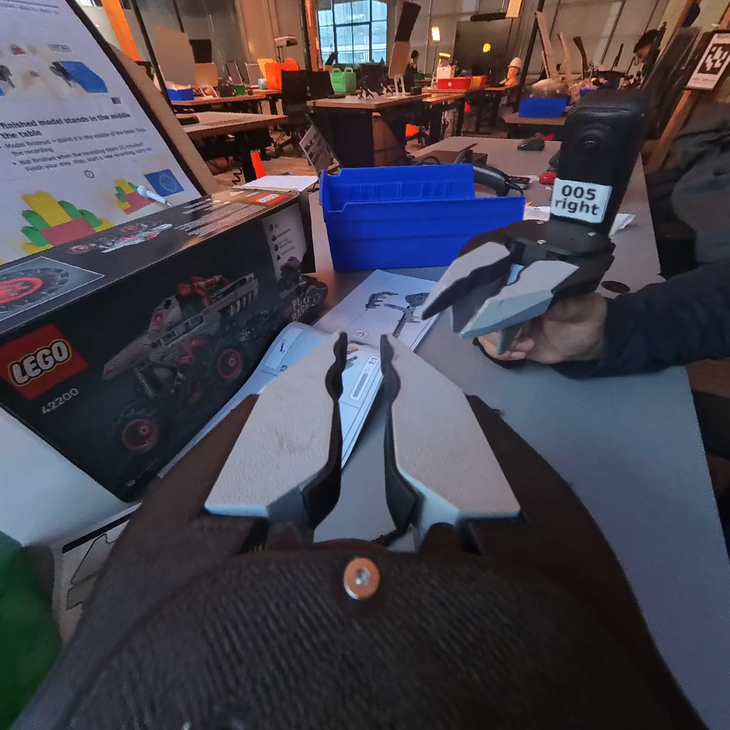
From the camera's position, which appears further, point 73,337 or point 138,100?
point 138,100

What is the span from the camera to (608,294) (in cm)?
42.0

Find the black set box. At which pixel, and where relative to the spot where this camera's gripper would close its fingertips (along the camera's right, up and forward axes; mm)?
(138, 335), offset (-144, 3, 42)

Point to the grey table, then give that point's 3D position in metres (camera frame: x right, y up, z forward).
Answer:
(553, 434), at (0.160, -0.059, 0.260)

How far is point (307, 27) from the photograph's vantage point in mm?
4218

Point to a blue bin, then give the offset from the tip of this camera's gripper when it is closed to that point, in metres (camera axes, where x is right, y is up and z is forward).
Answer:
[414,221], offset (0.070, 0.186, 0.277)

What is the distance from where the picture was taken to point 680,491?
0.731ft

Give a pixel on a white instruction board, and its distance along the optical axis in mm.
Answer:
(79, 138), 276 mm

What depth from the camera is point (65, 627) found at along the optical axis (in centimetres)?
17.2

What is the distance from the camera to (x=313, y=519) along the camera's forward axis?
0.07 metres

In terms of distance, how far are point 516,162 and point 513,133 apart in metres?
1.81

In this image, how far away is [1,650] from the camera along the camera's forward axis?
0.435 feet

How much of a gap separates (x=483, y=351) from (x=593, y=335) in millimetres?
96

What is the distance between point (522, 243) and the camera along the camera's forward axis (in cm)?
23.6

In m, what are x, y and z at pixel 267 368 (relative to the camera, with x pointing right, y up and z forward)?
(-0.097, -0.004, 0.304)

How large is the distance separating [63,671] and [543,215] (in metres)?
0.79

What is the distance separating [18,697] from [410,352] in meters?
0.21

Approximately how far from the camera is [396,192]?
0.58m

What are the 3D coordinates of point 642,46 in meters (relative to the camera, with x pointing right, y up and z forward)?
(3.055, 3.506, 3.369)

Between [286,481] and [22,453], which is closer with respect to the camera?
[286,481]

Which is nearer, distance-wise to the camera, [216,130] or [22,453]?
[22,453]

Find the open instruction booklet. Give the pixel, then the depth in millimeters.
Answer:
[355, 367], 278 millimeters
